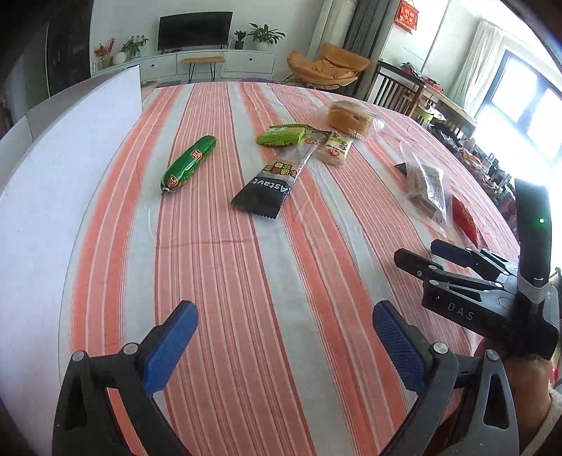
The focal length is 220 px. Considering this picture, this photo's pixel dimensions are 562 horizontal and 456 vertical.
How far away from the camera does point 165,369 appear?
0.221 ft

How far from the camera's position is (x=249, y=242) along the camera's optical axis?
17.4 centimetres

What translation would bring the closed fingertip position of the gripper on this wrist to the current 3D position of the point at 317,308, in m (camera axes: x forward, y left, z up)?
(0.021, -0.025, -0.014)

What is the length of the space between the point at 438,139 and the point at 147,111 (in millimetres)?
1028

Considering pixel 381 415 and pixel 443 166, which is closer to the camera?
pixel 381 415

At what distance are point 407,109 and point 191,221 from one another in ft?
7.124

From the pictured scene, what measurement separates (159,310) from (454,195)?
0.497 meters

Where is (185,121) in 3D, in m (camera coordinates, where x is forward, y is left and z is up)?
(0.274, 0.153, 0.187)

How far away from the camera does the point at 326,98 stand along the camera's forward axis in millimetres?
471

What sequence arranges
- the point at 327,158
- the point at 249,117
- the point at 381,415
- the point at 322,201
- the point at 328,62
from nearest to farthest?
the point at 381,415, the point at 322,201, the point at 327,158, the point at 249,117, the point at 328,62

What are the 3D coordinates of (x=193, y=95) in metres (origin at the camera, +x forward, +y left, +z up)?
(0.348, 0.189, 0.305)

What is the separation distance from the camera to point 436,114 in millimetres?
1368

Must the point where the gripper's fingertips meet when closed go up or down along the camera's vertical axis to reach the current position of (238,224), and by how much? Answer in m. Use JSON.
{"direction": "up", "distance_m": 0.049}

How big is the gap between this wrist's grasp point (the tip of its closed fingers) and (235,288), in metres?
0.038

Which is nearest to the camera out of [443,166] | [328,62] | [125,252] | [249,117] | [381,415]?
[381,415]

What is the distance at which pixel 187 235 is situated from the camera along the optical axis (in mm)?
164

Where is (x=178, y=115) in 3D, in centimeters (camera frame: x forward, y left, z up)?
(28.5, 17.7, 21.1)

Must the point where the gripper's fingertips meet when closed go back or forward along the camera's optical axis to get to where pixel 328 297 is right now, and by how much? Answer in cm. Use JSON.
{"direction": "forward", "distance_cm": 2.8}

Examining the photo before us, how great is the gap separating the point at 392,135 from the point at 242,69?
246.8 centimetres

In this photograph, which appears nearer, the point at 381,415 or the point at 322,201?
the point at 381,415

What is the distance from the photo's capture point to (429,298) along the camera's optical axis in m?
0.119

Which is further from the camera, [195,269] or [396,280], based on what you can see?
[396,280]

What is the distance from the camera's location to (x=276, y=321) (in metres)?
0.141

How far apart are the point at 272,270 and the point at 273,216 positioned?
46 millimetres

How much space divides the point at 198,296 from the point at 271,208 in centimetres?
9.4

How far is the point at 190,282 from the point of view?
143 mm

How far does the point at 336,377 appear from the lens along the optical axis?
0.123 metres
